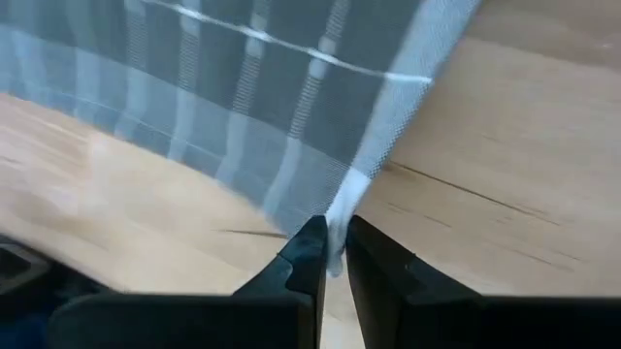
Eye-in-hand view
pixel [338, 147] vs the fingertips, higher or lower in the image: higher
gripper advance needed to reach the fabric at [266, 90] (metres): 0.044
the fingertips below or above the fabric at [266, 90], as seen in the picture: below
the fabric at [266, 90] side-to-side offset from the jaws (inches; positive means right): -1.1
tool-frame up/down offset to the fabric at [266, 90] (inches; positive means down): -1.7
